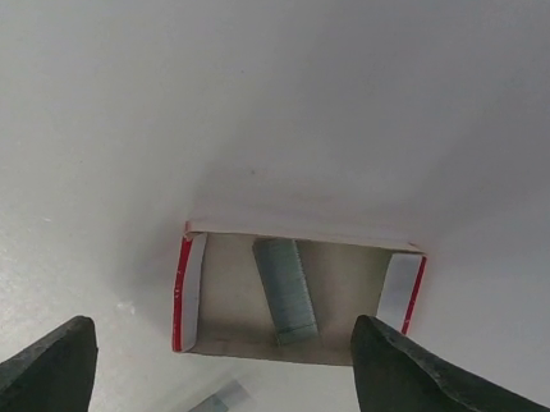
* **the small red-and-white box overall length:** 7 cm
* **range to the small red-and-white box:** 16 cm
